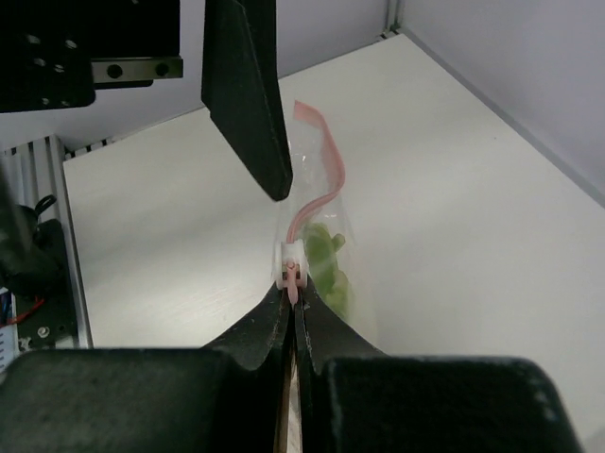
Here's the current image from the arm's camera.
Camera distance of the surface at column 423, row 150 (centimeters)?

The distance between the lens and the surface at column 423, row 150 is 59.5 centimeters.

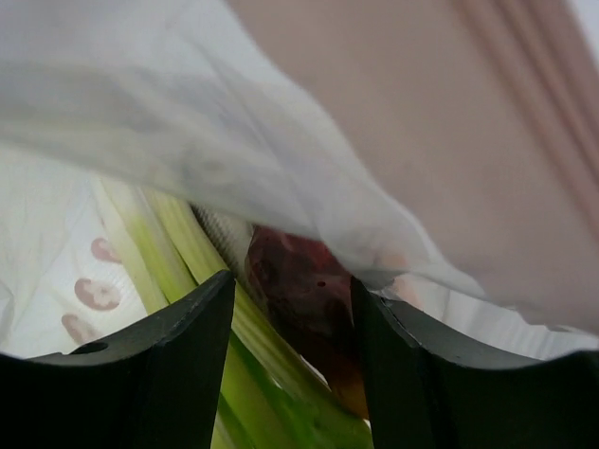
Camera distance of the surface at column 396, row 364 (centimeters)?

The distance between the lens and the surface at column 396, row 364 is 8.6 centimeters.

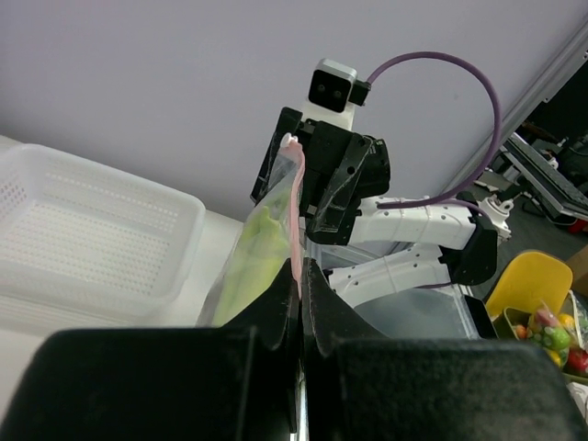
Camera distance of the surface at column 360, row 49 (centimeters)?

The distance between the lens and the surface at column 360, row 49 is 67.9 centimeters.

